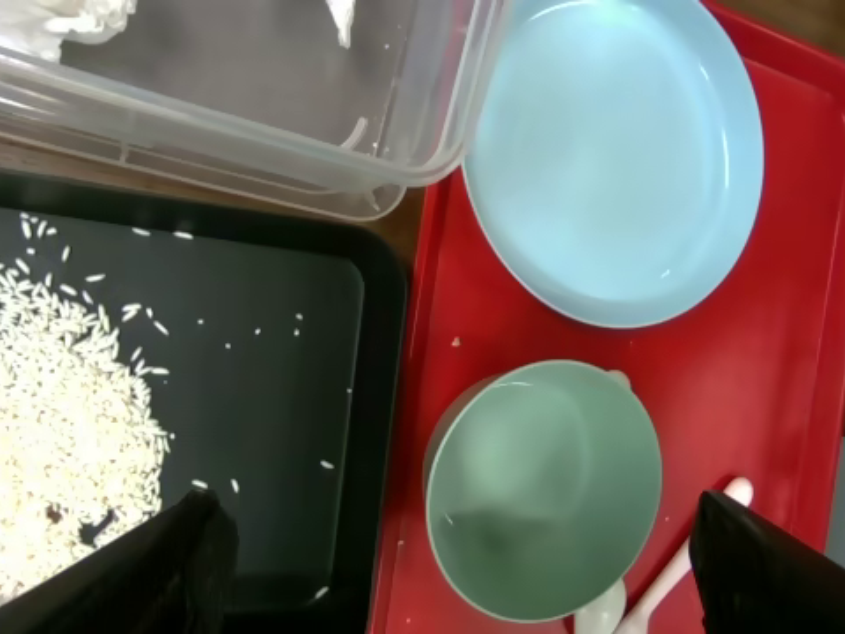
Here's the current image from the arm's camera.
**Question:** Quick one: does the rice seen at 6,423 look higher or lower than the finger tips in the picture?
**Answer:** higher

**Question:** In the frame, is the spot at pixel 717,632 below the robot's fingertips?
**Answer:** yes

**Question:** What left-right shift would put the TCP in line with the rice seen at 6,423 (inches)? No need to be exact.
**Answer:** left 7 inches

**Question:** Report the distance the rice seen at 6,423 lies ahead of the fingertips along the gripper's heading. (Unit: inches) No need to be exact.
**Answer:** about 4 inches

